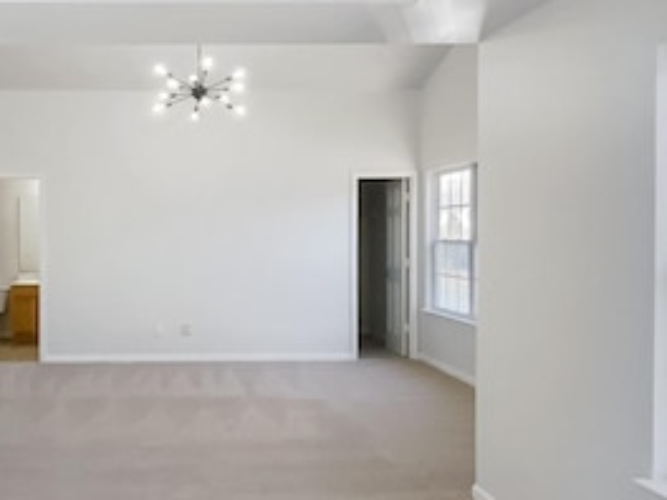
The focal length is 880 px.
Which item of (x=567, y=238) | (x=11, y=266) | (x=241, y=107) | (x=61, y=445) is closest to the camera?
(x=567, y=238)

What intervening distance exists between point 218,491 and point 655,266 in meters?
2.39

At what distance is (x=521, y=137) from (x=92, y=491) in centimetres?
261

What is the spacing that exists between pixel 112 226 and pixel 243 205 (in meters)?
1.41

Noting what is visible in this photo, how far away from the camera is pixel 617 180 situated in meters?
3.21

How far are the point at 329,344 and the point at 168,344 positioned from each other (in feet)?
5.70

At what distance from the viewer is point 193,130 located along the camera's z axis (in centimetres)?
932

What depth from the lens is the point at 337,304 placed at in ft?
31.3

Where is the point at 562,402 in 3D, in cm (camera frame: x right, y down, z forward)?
(86, 60, 356)

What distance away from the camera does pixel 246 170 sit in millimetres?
9426

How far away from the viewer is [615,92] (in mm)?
3226

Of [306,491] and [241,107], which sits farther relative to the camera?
[241,107]

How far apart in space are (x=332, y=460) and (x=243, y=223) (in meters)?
4.67

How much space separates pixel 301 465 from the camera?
4.95m

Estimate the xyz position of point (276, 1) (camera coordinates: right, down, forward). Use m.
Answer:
(-0.23, -0.91, 3.40)

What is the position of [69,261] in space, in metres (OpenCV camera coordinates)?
(-2.78, 0.11, 8.99)

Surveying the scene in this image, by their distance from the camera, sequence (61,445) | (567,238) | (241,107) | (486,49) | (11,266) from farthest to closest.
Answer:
1. (11,266)
2. (241,107)
3. (61,445)
4. (486,49)
5. (567,238)

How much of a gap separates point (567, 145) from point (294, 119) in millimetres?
6178

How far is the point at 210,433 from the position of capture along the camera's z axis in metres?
5.74

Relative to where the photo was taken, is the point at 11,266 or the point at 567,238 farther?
the point at 11,266

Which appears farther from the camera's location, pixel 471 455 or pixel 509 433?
pixel 471 455

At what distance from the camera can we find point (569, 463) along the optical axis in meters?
3.48

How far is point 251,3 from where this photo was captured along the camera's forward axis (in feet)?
11.1
